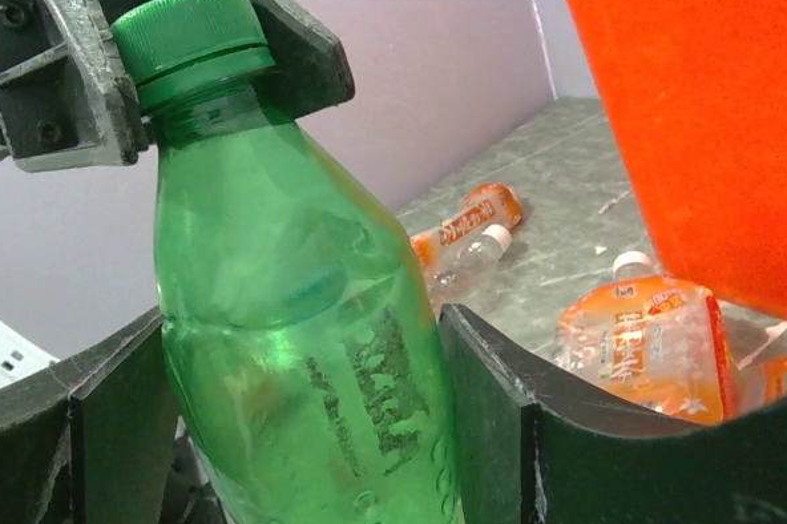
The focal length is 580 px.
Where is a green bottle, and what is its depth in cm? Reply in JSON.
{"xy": [302, 346], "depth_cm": 10.3}
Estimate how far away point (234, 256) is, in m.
0.104
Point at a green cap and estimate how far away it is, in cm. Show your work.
Pixel: (189, 39)
Edges: (125, 66), (256, 17)
Size in pixels = sqrt((256 - 125)^2 + (66 - 17)^2) = 140 px
Actual size: about 2.6 cm
Depth = focal length * actual size / size in pixels = 580 * 2.6 / 140 = 10.8 cm
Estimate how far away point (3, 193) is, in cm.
65.4
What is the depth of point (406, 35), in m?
0.804
